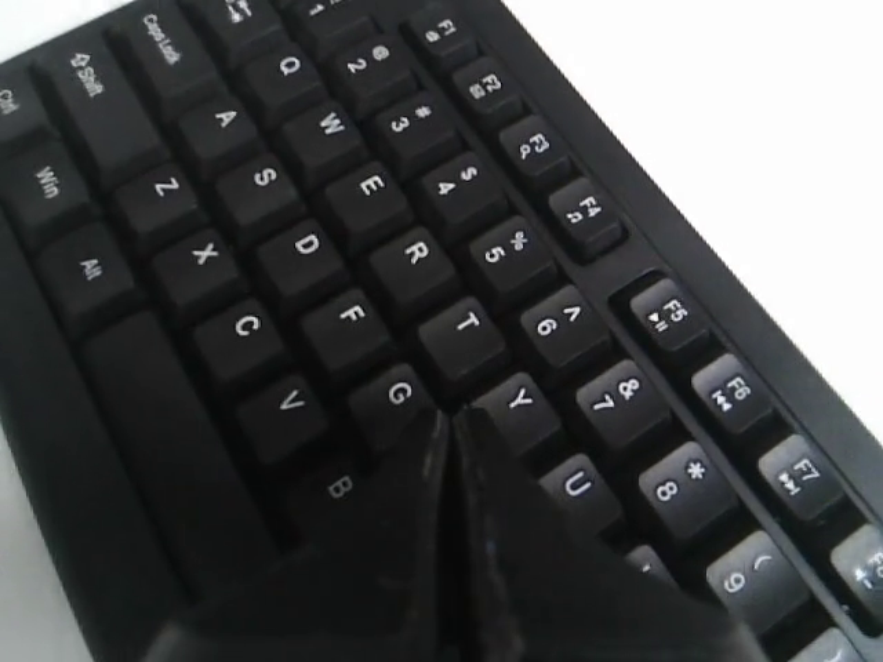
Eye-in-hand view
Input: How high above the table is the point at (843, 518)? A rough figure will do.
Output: 2 centimeters.
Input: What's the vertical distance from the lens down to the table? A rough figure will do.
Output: 15 centimeters.
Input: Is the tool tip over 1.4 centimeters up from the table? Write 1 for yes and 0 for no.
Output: 1.
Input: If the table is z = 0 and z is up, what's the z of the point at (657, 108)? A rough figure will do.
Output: 0 centimeters.
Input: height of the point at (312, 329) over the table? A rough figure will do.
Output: 2 centimeters.
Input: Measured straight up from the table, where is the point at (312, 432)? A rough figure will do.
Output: 2 centimeters.
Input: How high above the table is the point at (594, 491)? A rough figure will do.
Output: 2 centimeters.
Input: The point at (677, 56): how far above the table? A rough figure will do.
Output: 0 centimeters.
